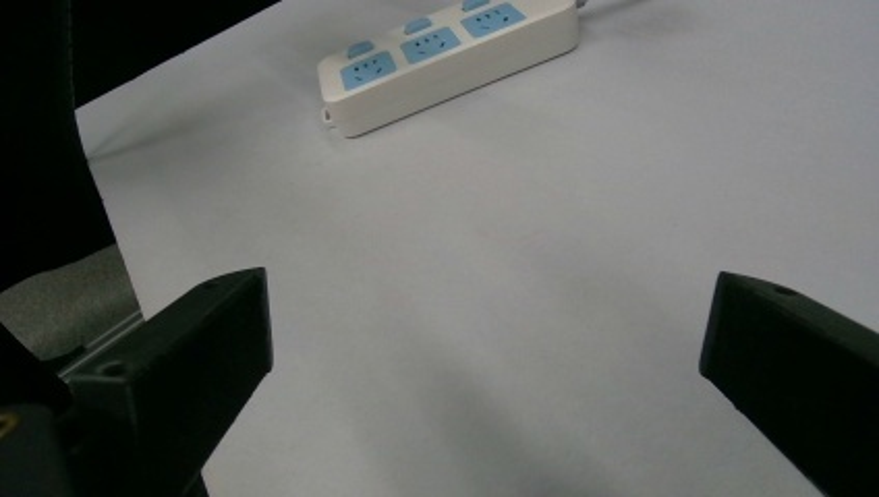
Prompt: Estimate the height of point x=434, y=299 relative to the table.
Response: Around 0.0 centimetres.

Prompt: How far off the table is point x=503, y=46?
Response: Around 2.2 centimetres.

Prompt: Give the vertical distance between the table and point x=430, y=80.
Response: Around 1.9 centimetres.

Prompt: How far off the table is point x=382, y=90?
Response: Around 2.4 centimetres.

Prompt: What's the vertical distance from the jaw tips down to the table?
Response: Around 6.4 centimetres.

